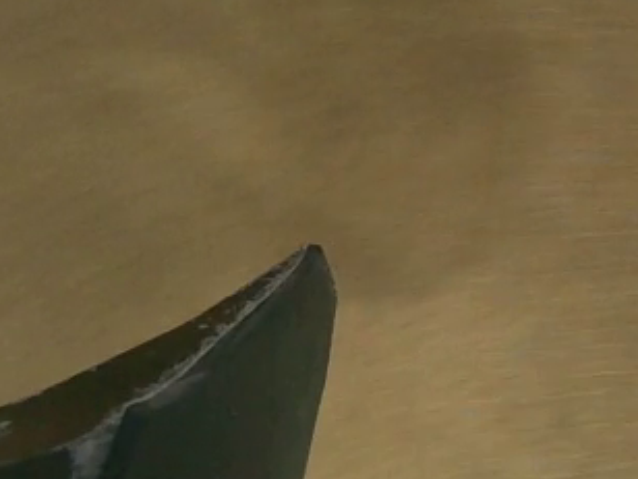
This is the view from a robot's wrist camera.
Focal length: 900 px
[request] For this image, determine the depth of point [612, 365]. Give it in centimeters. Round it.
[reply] 25 cm.
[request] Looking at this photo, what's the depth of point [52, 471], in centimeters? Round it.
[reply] 7 cm.
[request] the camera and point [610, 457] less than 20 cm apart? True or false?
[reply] False.
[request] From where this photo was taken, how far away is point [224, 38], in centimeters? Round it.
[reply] 21 cm.
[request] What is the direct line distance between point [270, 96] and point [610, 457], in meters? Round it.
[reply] 0.14 m.
